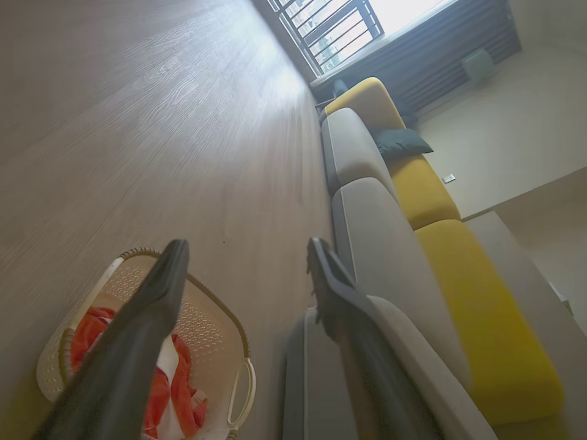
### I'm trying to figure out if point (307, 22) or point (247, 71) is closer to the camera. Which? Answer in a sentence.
The closer one is point (247, 71).

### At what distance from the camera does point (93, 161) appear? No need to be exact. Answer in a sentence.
It's about 2 feet away.

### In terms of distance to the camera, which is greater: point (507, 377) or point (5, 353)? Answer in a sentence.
That's point (507, 377).

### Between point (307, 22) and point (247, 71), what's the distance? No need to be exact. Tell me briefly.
~7 feet

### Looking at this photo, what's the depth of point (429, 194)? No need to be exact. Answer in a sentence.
I'd estimate 7 feet.

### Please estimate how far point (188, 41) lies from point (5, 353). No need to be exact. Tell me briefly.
roughly 4 feet

